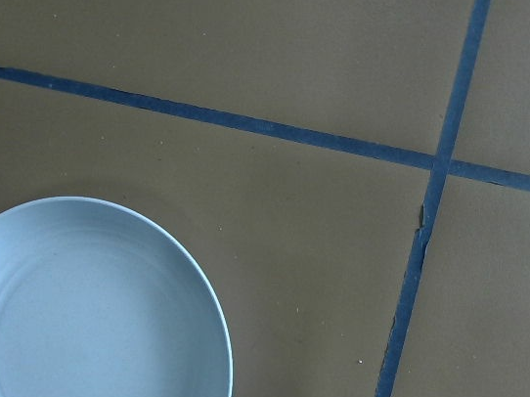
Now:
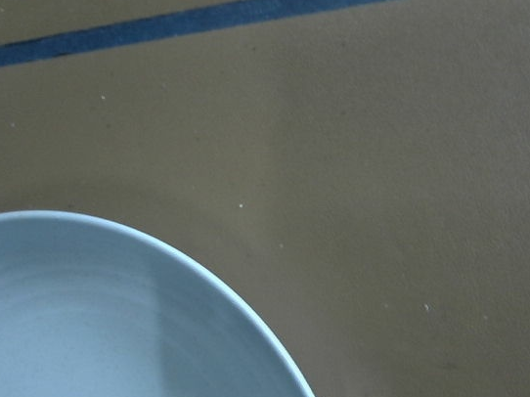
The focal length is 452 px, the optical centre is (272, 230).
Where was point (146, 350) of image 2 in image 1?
[146, 289]
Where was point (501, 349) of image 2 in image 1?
[325, 339]
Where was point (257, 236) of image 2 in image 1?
[224, 247]
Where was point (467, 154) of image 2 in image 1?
[340, 240]
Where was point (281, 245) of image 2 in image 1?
[235, 256]
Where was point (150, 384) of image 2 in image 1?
[143, 308]
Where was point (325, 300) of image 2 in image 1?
[248, 291]
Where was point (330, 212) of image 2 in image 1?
[265, 247]
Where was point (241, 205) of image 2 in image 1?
[220, 229]
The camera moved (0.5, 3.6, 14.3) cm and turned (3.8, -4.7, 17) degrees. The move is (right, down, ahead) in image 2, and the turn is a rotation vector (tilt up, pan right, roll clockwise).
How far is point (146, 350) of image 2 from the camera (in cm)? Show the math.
In image 1: (146, 289)
Lens distortion: small
Corrected for the turn = (146, 289) rotated by (-3.8, 4.7, -17) degrees = (210, 347)
Disparity in x = 210 - 146 = 64 px
Pixels from centre = 210 - 272 = -62 px
Depth = (focal length * move right - pixels from centre * move ahead) / disparity = (452 * 0.5 - (-62) * 14.3) / 64 = (226 - (-886.6)) / 64 = 1112.6 / 64 = 17.4 cm
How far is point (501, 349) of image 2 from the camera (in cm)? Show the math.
In image 1: (325, 339)
Lens distortion: small
Corrected for the turn = (325, 339) rotated by (-3.8, 4.7, -17) degrees = (399, 346)
Disparity in x = 399 - 501 = -102 px
Pixels from centre = 399 - 272 = 127 px
Depth = (focal length * move right - pixels from centre * move ahead) / disparity = (452 * 0.5 - 127 * 14.3) / (-102) = (226 - 1816.1) / (-102) = -1590.1 / (-102) = 15.6 cm
